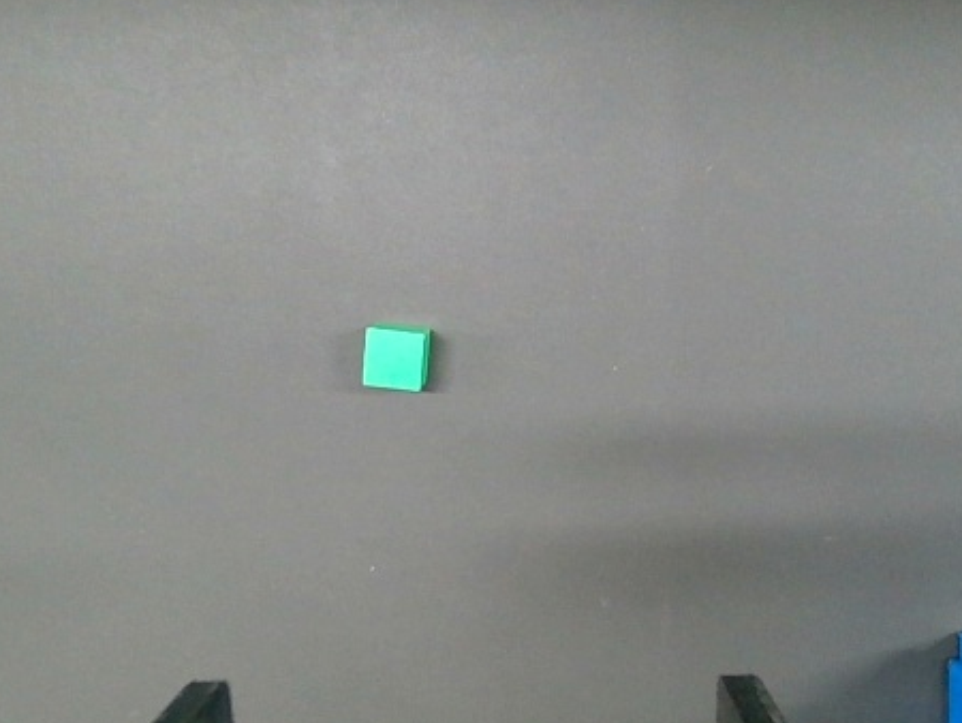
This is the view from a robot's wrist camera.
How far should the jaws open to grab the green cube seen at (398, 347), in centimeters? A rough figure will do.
roughly 4 centimeters
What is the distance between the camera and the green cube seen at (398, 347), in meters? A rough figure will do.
Approximately 0.52 meters.
